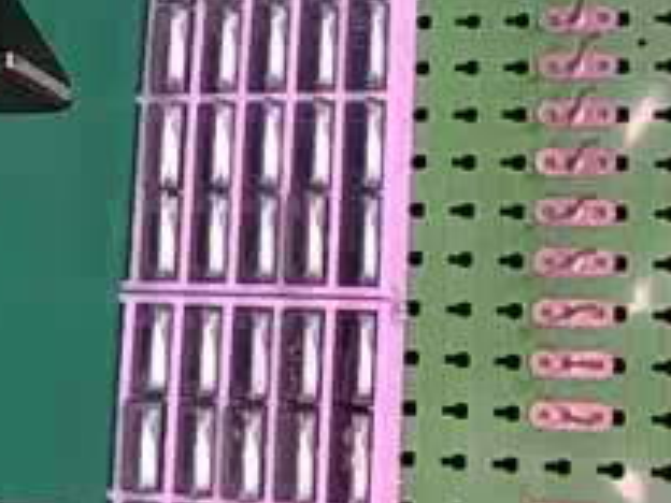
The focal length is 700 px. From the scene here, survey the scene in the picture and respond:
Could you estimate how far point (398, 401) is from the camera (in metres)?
0.66

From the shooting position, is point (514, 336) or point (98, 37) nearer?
point (98, 37)

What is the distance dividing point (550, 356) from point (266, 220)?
30.6 cm

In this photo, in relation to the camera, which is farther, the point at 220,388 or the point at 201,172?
the point at 201,172

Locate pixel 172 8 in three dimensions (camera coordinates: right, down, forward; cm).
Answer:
(-13.5, -20.4, 61.3)

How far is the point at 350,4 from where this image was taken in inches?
23.33

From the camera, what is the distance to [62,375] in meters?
0.51

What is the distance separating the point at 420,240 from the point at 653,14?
32.5 centimetres

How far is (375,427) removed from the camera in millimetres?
530

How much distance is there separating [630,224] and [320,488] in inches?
15.44

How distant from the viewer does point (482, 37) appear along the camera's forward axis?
0.73 metres

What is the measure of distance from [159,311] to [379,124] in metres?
0.23

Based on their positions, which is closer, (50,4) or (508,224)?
(50,4)

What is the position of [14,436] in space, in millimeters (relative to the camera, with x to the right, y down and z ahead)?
(-208, 121, 456)

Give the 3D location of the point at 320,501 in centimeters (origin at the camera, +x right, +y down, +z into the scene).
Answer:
(-1.1, 19.4, 52.6)

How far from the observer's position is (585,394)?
64.9cm

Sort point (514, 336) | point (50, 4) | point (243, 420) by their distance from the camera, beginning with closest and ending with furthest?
point (50, 4) < point (243, 420) < point (514, 336)

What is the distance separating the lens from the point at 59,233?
50.6 centimetres

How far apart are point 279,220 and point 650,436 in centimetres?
40.2

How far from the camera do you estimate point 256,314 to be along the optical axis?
564 mm

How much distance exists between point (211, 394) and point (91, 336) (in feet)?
0.33

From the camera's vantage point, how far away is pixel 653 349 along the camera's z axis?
64.4cm

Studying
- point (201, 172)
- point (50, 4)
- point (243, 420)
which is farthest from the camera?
point (201, 172)
